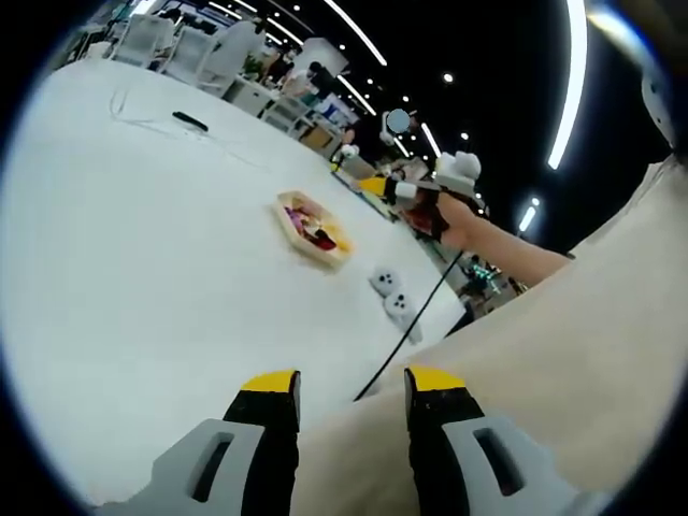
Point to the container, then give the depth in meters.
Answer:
[311,227], 0.470 meters

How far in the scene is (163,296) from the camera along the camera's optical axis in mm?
170

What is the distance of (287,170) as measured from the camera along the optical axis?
0.667 metres

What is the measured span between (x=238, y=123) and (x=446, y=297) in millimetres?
1335

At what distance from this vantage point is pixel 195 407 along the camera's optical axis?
12.9cm

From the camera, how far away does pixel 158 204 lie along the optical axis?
0.221 metres

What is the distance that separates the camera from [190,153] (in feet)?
1.112

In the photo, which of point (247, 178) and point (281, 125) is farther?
point (281, 125)

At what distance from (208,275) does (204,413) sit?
0.511 feet

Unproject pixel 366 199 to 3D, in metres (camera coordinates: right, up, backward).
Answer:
(0.106, 0.379, -1.323)

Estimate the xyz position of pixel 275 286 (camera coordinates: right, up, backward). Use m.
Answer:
(-0.103, -0.033, -0.311)

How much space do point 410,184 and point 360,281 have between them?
268mm

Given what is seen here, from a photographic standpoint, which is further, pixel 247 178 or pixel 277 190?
pixel 277 190

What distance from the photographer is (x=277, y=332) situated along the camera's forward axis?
260 millimetres

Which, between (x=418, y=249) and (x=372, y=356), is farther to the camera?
(x=418, y=249)

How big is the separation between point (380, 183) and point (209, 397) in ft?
1.172

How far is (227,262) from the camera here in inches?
10.59

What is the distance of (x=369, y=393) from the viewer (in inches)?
11.64

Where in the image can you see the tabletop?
(129, 269)
